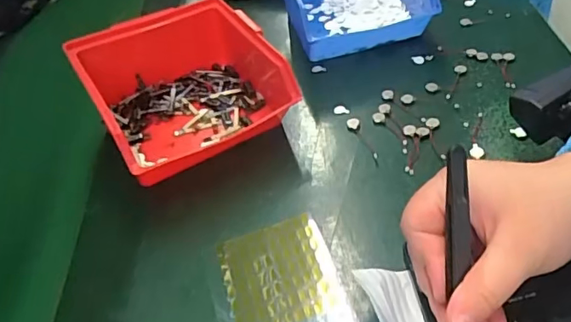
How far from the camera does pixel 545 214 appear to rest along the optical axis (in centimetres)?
24.4

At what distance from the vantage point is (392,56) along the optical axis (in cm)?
45.9

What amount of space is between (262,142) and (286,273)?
116mm

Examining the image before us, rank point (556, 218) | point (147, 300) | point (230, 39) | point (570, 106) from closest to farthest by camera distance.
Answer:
point (556, 218) → point (570, 106) → point (147, 300) → point (230, 39)

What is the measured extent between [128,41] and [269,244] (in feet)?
0.652

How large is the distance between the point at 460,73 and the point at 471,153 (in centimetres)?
9.7

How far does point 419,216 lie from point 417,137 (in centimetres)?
12.9

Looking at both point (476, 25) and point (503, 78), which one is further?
point (476, 25)

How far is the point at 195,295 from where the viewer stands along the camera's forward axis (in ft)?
1.069

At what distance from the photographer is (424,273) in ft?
0.891

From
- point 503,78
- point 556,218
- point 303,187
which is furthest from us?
point 503,78

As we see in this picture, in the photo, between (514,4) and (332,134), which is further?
(514,4)

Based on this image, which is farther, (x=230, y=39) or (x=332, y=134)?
(x=230, y=39)

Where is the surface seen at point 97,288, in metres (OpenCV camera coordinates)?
(-0.104, 0.070, 0.338)

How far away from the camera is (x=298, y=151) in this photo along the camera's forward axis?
400 mm

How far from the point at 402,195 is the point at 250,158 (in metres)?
0.117

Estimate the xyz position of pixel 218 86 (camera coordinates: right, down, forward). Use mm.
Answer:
(-53, -62, 444)

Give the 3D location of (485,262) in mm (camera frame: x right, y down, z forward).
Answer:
(96, 49, 247)

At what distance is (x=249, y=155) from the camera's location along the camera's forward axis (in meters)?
0.402

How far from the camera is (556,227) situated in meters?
0.243

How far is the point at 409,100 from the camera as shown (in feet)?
1.350

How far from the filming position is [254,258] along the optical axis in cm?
33.9

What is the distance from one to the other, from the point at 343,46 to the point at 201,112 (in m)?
0.137
